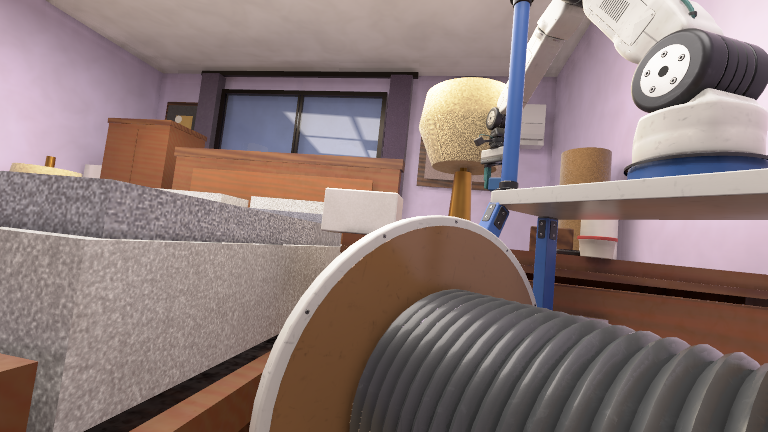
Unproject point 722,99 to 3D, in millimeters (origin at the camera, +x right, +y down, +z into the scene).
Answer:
(478, -165, 486)

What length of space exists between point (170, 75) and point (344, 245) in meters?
4.849

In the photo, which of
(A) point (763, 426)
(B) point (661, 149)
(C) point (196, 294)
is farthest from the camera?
(C) point (196, 294)

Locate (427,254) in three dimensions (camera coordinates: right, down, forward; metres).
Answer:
(0.066, 0.059, 0.523)

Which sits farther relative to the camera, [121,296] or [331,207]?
[331,207]

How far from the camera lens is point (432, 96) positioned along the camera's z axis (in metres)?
1.351

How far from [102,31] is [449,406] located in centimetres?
505.2

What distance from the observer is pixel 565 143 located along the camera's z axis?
3181mm

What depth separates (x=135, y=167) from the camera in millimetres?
3278

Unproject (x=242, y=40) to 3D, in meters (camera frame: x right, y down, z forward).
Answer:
(-1.477, -1.832, 3.589)

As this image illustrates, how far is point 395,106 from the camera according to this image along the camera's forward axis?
380.3 cm

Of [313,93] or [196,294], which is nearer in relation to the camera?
[196,294]

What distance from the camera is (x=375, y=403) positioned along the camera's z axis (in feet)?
1.372

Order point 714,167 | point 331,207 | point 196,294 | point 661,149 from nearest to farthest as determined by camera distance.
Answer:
point 714,167 < point 661,149 < point 196,294 < point 331,207

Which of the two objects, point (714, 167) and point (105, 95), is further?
point (105, 95)

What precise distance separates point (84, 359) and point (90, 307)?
0.080m

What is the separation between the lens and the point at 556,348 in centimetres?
32.7

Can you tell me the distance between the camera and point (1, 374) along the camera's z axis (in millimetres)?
414

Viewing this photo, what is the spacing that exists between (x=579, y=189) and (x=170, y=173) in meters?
3.641

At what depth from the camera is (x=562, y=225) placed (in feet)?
6.499

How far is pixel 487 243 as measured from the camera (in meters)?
0.602

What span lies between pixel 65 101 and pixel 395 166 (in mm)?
3503

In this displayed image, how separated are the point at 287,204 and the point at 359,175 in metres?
0.708
